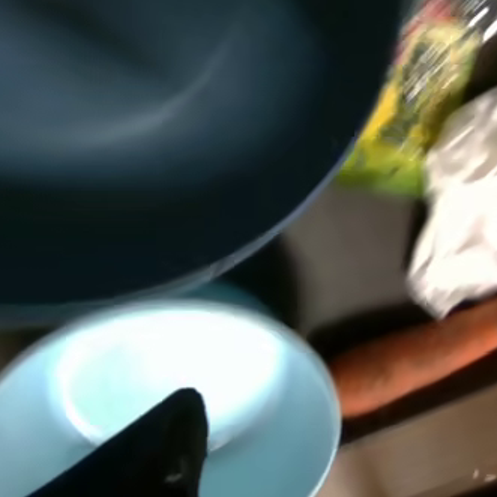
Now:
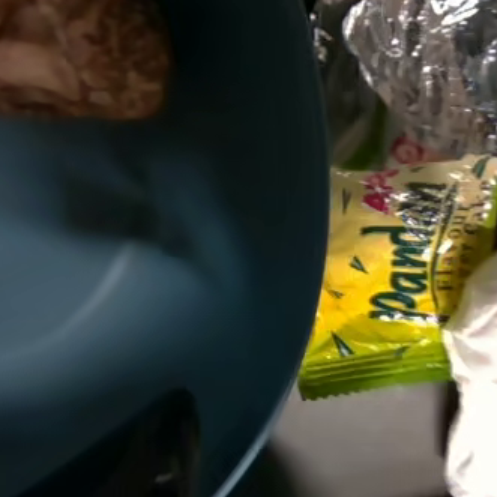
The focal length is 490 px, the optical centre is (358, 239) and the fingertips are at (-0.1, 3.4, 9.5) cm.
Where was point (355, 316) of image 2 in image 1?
[372, 134]
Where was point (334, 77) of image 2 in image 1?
out of view
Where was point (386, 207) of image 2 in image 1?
[402, 59]
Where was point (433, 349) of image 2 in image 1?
[414, 173]
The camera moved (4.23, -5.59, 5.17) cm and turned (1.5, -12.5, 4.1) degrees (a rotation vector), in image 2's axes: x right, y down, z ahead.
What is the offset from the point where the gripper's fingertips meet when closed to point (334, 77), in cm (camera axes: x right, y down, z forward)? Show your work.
In image 1: out of view, so can't triangulate
Depth: about 10.7 cm
Right of the camera = (x - centre x) * depth / focal length = (334 - 358) * 10.7 / 490 = -0.5 cm
Down from the camera = (y - centre y) * depth / focal length = (77 - 239) * 10.7 / 490 = -3.5 cm
Offset = (right, down, depth) - fingertips = (-0.5, -3.5, 10.7) - (-0.1, 3.4, 9.5) = (-0.4, -6.9, 1.2) cm
Between the fingers? no
